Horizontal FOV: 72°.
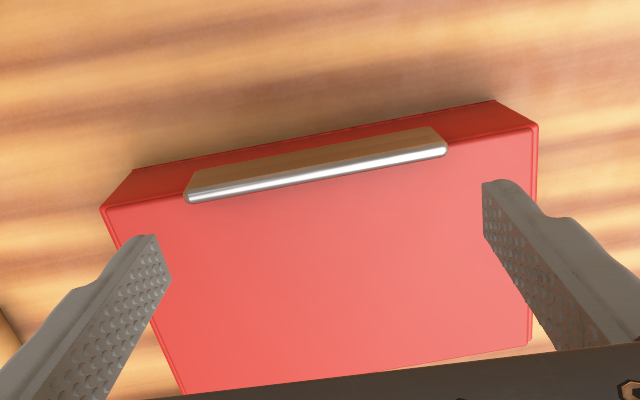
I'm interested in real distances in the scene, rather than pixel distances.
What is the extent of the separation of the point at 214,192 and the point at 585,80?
22.0 cm

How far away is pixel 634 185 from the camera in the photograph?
0.946 ft

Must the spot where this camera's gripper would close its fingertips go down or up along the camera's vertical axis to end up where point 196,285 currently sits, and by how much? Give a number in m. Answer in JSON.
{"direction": "down", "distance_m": 0.034}

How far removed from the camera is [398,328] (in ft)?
0.835

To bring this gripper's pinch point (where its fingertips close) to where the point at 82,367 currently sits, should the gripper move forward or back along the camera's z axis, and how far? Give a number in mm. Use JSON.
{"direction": "back", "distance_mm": 47}

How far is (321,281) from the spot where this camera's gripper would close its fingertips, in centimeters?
9.2

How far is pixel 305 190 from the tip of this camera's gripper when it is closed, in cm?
6.5

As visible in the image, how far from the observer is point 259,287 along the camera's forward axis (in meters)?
0.238

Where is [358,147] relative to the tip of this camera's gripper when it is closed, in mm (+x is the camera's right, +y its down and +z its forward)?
(19, -36, 51)

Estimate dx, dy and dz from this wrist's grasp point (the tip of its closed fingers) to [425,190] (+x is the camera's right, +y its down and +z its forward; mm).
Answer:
(53, -16, 66)

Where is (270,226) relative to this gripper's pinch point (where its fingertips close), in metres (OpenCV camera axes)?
(-0.024, 0.002, 0.070)

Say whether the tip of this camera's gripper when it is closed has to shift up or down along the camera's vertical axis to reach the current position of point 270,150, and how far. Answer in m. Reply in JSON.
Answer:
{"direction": "up", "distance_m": 0.039}

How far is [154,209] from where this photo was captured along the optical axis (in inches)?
8.46

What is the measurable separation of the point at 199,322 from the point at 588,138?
0.842 feet

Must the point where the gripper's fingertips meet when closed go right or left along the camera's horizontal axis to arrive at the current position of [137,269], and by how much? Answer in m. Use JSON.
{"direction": "left", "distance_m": 0.056}

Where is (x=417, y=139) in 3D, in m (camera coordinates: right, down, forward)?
(0.044, -0.027, 0.199)

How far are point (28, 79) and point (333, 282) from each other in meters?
0.199

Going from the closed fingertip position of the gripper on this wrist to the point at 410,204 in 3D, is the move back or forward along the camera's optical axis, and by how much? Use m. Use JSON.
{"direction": "forward", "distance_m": 0.069}

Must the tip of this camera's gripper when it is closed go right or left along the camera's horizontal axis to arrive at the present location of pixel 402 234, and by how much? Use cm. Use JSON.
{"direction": "right", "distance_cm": 4.3}

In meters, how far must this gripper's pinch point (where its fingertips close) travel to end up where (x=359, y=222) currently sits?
0.074
